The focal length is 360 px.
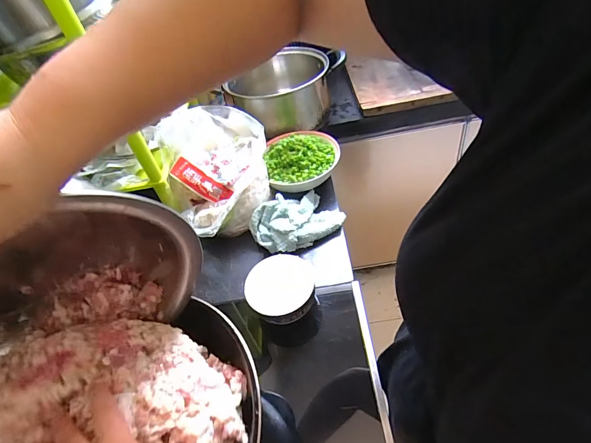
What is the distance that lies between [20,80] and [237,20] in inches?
21.20

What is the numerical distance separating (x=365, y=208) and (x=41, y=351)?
142.1cm

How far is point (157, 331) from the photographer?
39.7 centimetres

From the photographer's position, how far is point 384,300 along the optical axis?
57.64 inches

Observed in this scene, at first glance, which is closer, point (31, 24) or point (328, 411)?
point (31, 24)

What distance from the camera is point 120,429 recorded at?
0.946ft

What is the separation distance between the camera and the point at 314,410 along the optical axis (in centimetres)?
86.2

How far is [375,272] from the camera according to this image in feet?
5.01

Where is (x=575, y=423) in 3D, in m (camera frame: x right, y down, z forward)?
(0.123, 0.089, 0.160)

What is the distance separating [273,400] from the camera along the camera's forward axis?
2.206ft

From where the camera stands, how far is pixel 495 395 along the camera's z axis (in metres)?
0.20

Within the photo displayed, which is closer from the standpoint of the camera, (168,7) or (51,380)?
(168,7)

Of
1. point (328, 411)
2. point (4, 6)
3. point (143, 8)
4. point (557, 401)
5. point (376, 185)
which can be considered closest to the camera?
point (557, 401)

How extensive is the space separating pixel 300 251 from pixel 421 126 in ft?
1.75

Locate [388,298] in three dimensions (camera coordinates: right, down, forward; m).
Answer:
(0.377, 0.310, 1.471)

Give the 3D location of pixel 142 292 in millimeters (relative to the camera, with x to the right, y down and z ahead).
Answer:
(-174, 80, 414)

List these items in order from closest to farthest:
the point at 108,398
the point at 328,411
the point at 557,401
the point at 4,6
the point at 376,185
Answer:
the point at 557,401 < the point at 108,398 < the point at 4,6 < the point at 328,411 < the point at 376,185

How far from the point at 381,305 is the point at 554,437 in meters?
1.33

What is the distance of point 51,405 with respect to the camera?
32.7cm

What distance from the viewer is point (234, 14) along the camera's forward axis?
0.26 metres

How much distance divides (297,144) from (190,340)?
1.494 feet

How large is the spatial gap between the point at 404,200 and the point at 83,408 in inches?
59.68

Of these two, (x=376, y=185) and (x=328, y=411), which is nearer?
(x=328, y=411)
